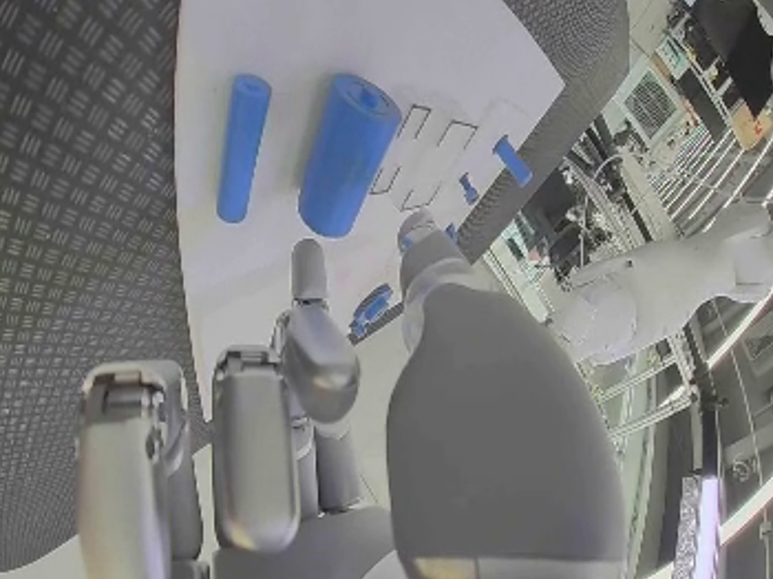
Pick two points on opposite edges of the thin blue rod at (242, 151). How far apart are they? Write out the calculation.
Actual span ≈ 5.1 cm
Opposite edges: (233, 223), (252, 76)
Apparent span = sqrt((252 - 233)^2 + (223 - 76)^2) = 148 px
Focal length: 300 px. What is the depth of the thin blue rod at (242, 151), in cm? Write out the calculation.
Depth = focal length * actual span / apparent span = 300 * 5.1 / 148 = 10.3 cm
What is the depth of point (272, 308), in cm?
23.9
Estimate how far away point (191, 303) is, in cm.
16.8
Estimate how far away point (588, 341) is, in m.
0.310
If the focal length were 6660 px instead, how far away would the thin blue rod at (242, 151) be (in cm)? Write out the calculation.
Depth = focal length * actual span / apparent span = 6660 * 5.1 / 148 = 229.5 cm
